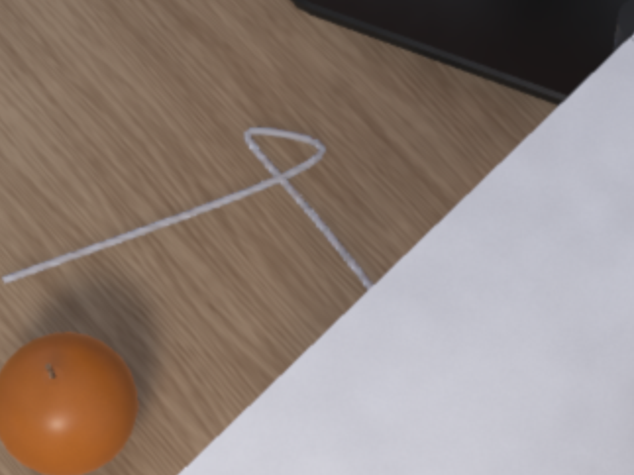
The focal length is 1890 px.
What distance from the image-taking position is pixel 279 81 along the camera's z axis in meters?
0.94

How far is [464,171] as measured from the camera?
909 millimetres

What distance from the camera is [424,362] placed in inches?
20.23

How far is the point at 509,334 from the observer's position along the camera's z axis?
51.6 cm

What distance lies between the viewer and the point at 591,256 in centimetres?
52.6

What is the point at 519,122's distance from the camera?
3.020 feet

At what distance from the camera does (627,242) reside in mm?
528

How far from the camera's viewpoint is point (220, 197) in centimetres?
91.0

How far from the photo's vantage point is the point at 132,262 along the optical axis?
89.6 cm
